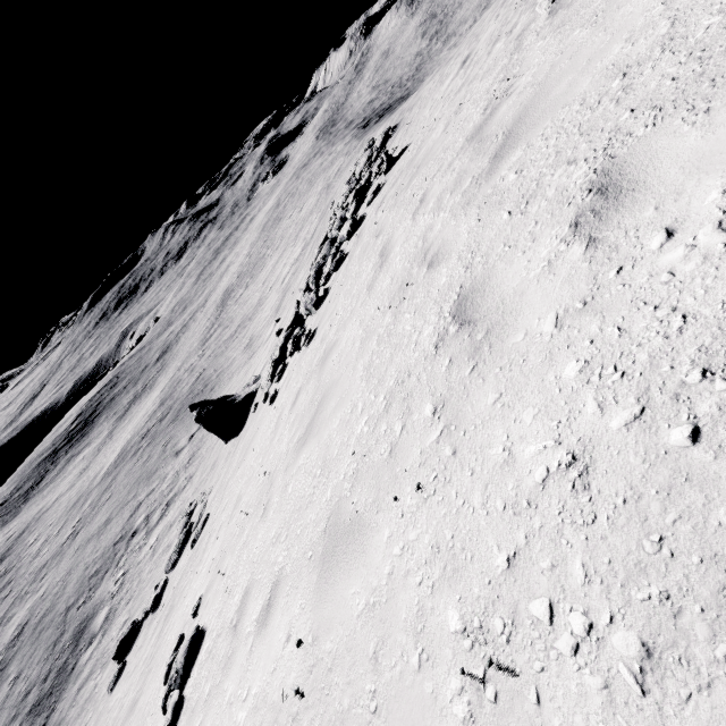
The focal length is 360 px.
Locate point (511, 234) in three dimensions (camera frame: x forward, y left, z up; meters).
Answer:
(2.85, -1.16, 1.01)

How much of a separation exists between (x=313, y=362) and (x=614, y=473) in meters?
6.58

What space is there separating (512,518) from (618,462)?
20.2 inches

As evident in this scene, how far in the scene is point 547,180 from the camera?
9.04 feet

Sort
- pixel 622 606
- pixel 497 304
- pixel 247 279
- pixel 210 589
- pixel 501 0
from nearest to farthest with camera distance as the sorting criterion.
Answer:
1. pixel 622 606
2. pixel 497 304
3. pixel 210 589
4. pixel 501 0
5. pixel 247 279

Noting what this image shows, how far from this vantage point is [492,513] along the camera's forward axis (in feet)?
5.65

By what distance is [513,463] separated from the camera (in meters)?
1.76

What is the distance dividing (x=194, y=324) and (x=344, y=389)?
52.9 metres

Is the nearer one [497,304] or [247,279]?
[497,304]

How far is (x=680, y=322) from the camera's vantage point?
54.4 inches

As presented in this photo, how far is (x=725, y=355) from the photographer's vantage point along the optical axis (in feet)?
3.94

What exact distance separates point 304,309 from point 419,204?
5.90 metres

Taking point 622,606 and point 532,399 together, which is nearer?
point 622,606

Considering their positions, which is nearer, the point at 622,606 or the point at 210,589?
the point at 622,606

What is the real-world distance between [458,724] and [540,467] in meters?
1.03

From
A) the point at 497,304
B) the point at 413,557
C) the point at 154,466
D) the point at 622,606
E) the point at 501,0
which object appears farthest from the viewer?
the point at 154,466

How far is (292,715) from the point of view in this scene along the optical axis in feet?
7.72

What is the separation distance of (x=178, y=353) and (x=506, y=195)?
50.8 meters

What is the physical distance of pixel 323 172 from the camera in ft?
138

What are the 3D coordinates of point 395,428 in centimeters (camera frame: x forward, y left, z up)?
(300, -27, -54)

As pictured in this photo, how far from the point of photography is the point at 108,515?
22.6 m

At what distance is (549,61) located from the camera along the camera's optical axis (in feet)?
14.2

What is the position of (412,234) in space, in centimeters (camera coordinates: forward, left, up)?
(550, -75, 195)
